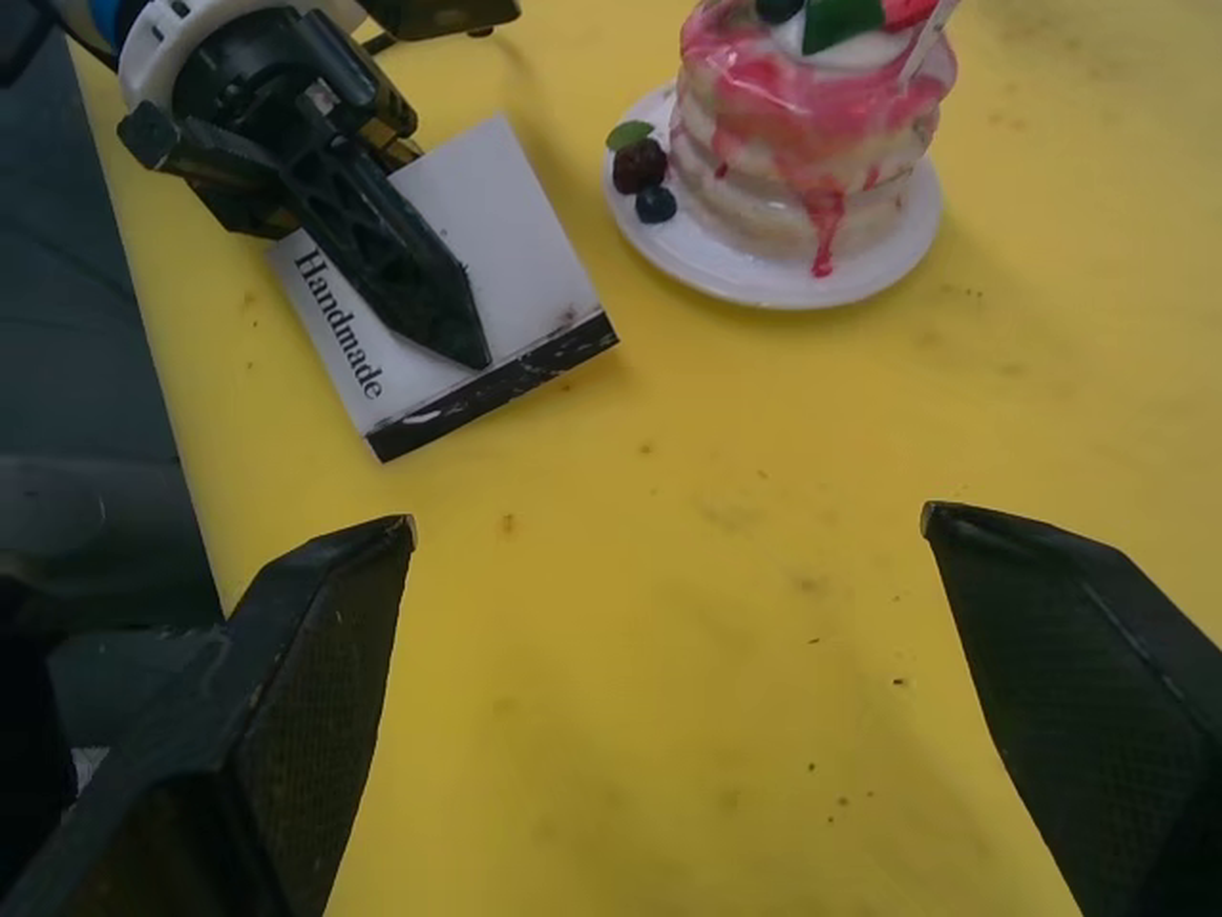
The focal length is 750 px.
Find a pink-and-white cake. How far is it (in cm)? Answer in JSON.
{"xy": [795, 148], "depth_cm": 21.6}
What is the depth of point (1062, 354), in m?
0.247
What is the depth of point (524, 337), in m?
0.221
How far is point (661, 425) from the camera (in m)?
0.232
